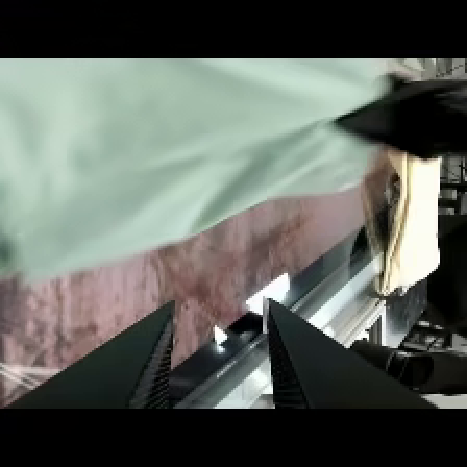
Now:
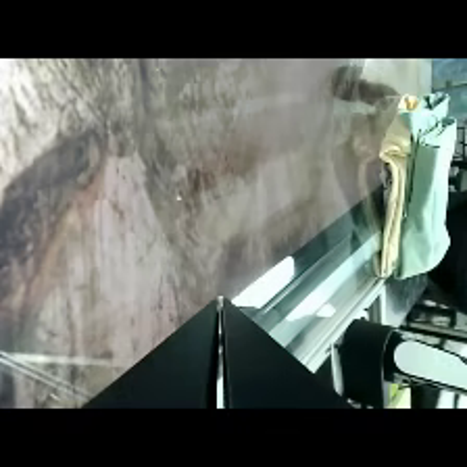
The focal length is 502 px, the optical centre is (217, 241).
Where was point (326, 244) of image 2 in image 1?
[329, 265]
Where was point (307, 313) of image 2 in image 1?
hidden
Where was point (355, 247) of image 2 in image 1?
[358, 268]
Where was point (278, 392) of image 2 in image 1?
on the gripper
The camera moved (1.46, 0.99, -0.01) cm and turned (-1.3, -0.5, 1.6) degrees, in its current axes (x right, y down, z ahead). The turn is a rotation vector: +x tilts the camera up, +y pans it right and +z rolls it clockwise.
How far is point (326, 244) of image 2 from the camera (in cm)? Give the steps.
Match in image 1: (329, 265)
Lens distortion: small
Corrected for the turn = (329, 265) rotated by (1.3, 0.5, -1.6) degrees = (334, 250)
Disparity in x = 334 - 326 = 8 px, too small to triangulate
Estimated depth ≈ 83.1 cm
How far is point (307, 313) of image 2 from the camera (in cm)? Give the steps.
Match in image 1: hidden, so can't triangulate
Estimated depth ≈ 78.7 cm
